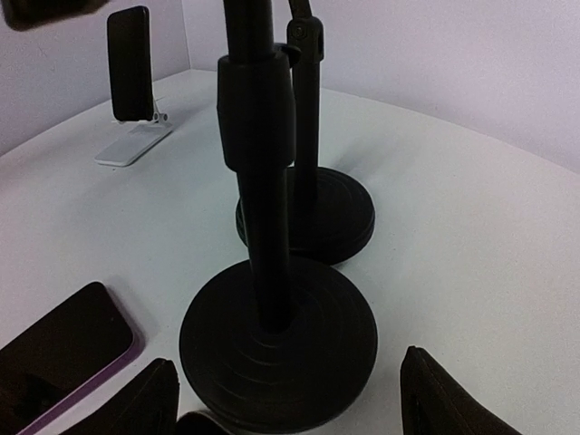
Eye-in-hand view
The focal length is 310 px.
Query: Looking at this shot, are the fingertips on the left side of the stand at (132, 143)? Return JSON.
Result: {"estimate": false}
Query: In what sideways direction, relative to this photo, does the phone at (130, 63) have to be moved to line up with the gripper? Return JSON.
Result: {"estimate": "right"}
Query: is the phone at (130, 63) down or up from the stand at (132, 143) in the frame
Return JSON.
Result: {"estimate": "up"}
